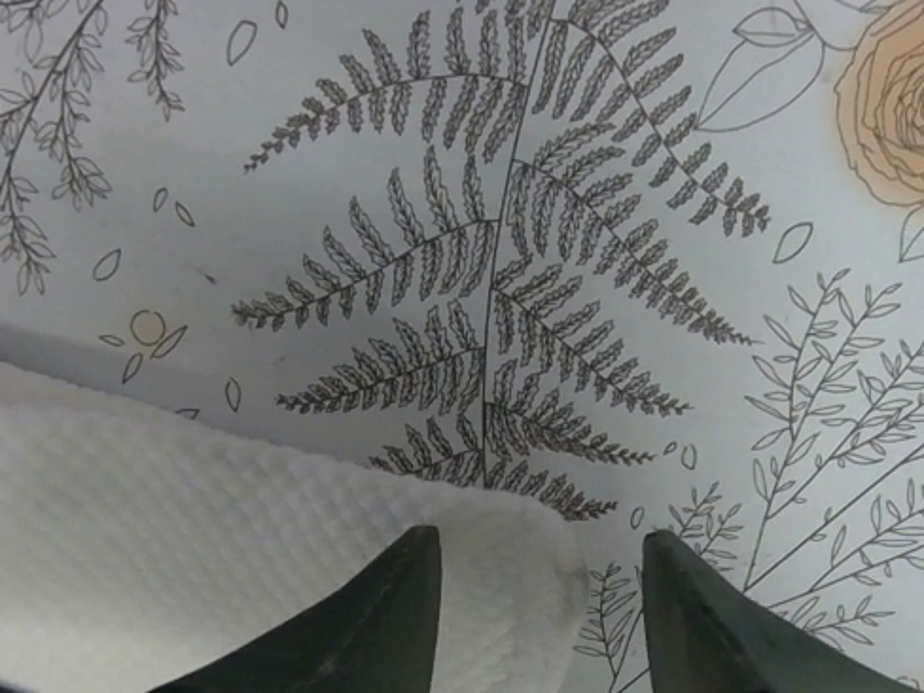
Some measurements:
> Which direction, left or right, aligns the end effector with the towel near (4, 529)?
Left.
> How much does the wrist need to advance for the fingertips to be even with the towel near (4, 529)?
About 7 millimetres.
